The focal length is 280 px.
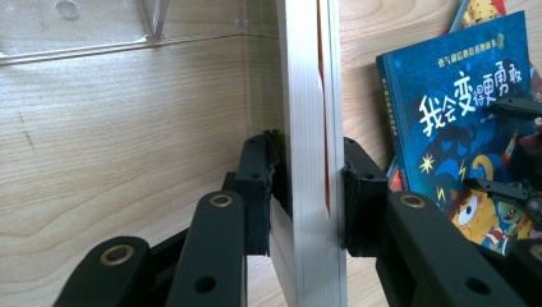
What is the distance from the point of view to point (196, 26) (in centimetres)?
17.8

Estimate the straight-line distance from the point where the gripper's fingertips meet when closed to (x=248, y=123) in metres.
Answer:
0.093

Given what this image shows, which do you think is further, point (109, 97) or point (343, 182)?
point (109, 97)

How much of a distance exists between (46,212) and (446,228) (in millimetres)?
186

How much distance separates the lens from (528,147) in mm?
303

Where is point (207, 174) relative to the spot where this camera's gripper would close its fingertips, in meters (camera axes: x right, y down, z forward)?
(-0.052, 0.012, 0.076)

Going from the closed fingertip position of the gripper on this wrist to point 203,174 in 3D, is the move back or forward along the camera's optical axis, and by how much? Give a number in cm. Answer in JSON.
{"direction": "forward", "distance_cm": 7.5}

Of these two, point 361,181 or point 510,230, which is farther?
point 510,230

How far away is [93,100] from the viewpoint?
15.7cm

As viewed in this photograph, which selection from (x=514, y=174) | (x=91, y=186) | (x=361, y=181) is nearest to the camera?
(x=361, y=181)

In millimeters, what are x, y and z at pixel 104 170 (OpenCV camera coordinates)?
(-97, 10, 161)

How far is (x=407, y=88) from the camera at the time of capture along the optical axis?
0.224 meters

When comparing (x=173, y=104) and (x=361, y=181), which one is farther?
(x=173, y=104)

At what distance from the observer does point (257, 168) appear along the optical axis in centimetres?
8.6

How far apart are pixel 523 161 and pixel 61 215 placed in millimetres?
432

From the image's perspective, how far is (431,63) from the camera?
0.235m

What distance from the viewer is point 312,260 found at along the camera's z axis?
0.276 feet

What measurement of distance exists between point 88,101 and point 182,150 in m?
0.058

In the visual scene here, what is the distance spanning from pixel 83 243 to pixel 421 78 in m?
0.270

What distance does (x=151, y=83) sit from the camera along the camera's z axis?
6.65 inches

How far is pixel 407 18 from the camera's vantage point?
259 millimetres

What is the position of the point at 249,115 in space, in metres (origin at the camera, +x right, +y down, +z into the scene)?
(-0.015, -0.027, 0.197)

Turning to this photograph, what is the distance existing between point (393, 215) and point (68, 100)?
17.0cm

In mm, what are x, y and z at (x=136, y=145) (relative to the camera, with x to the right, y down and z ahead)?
(-82, -5, 168)

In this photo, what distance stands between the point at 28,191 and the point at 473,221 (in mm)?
361

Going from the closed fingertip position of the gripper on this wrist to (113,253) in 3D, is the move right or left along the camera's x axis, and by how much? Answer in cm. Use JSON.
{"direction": "left", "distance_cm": 4.3}

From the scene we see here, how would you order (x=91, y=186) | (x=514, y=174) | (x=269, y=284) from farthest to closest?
1. (x=514, y=174)
2. (x=269, y=284)
3. (x=91, y=186)
